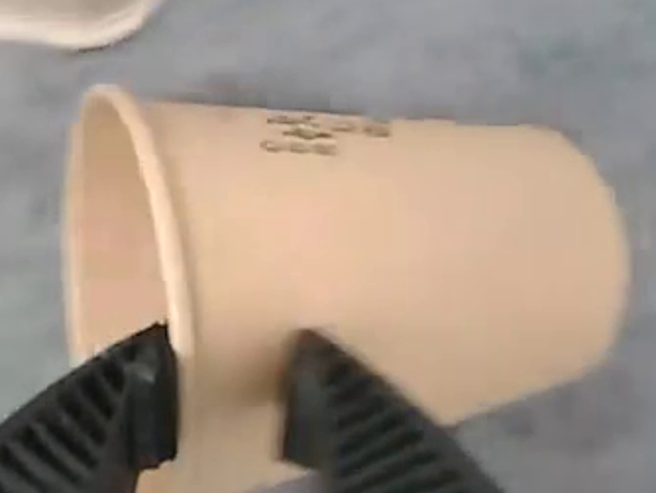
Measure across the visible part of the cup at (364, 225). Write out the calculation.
True span ≈ 10.9 cm
Edge pixels: (70, 333), (575, 149)
Span in pixels = √((575 - 70)² + (333 - 149)²) = 537 px
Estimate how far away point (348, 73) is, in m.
0.211
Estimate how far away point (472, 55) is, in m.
0.215
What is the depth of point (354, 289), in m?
0.140
